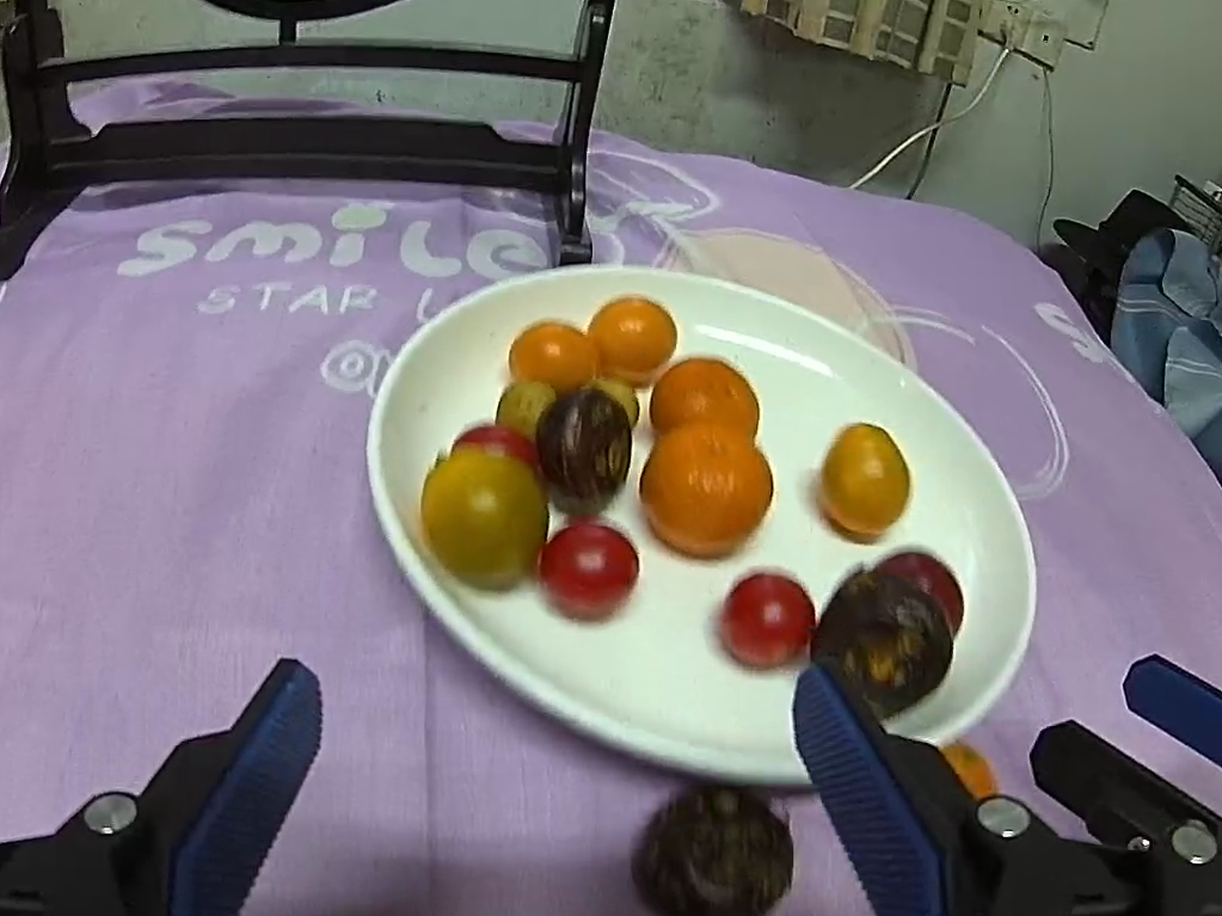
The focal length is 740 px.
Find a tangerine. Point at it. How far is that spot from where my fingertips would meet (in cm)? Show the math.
Where the fingertips would meet: pixel (552, 665), depth ≈ 13.1 cm
Tangerine: pixel (704, 481), depth ≈ 23.7 cm
Forward = object depth - fingertip depth = 23.7 - 13.1 = 10.6 cm
Right of the fingertips ≈ 4.9 cm
Down from the fingertips ≈ -3.2 cm
Straight-line distance = √(forward² + right² + down²) = √(10.6² + 4.9² + (-3.2)²) = 12.1 cm
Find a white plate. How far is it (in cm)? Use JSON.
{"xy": [644, 681], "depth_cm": 21.8}
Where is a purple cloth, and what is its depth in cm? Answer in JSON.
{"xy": [6, 540], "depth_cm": 21.0}
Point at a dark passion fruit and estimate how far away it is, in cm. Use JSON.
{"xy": [883, 632], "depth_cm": 19.3}
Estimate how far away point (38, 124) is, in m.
0.335
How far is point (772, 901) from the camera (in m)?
0.161
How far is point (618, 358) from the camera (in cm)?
30.6
